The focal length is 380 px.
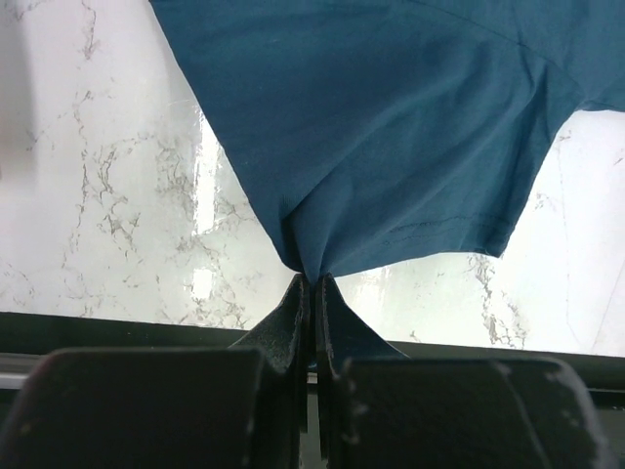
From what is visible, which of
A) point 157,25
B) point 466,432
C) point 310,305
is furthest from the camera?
point 157,25

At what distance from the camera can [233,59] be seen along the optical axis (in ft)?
0.600

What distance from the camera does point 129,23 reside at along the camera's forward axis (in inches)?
6.98

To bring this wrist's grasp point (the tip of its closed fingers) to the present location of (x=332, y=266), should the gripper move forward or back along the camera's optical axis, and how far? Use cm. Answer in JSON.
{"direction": "forward", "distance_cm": 4.5}

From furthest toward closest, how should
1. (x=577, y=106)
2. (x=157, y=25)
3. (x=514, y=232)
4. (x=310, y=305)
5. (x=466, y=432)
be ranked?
(x=514, y=232) → (x=577, y=106) → (x=157, y=25) → (x=310, y=305) → (x=466, y=432)

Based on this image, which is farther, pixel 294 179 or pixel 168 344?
pixel 168 344

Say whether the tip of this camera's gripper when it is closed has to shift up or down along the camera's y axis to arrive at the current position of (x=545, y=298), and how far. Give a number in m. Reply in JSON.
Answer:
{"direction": "down", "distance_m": 0.021}

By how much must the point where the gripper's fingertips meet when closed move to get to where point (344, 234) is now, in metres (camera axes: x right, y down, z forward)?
(0.015, -0.019, 0.046)

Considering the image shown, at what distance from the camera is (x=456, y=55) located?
18.8 centimetres

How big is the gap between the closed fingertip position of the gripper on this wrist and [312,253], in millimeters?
39

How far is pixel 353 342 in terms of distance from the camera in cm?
8.3

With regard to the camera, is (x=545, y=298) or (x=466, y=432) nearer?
(x=466, y=432)

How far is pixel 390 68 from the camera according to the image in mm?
187

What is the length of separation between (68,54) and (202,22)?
2.55 inches

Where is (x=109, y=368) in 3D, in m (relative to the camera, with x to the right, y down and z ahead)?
(-0.018, 0.012, 0.033)

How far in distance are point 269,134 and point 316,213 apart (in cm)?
4.6

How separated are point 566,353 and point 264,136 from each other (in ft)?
0.799

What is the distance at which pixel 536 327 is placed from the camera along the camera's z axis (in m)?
0.248

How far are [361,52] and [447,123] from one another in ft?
0.184

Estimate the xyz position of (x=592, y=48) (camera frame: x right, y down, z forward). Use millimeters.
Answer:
(144, -99, 199)

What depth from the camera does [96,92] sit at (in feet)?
0.603

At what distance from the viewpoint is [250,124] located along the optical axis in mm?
190

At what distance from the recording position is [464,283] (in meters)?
0.233

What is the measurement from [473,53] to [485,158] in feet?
0.177

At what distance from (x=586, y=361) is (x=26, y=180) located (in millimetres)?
359

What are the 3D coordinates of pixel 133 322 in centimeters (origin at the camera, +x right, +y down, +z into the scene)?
(-10.7, 5.0, 21.9)

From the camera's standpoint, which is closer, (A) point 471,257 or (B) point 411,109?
(B) point 411,109
